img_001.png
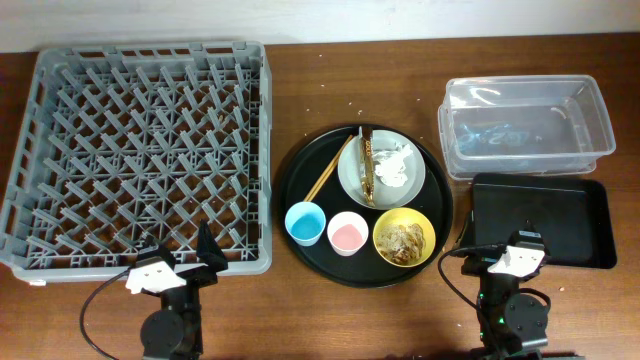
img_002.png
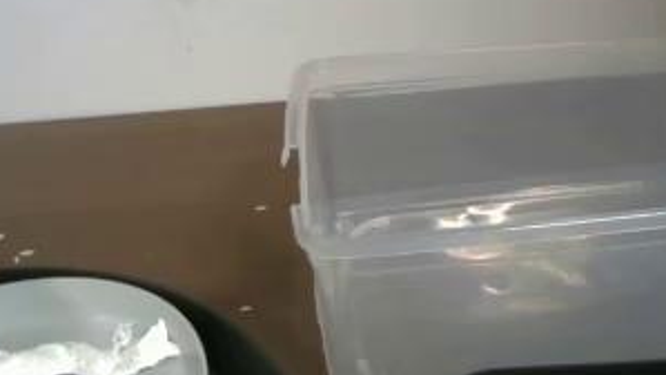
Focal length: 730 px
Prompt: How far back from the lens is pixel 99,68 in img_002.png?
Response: about 24.2 in

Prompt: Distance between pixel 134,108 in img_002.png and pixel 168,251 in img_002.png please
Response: about 8.6 in

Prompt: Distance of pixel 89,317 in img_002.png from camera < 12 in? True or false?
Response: false

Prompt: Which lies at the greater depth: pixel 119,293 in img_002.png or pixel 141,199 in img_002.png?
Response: pixel 141,199 in img_002.png

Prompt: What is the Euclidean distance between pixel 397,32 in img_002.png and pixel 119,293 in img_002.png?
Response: about 13.0 in

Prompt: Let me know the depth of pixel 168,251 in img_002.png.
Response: about 17.9 in

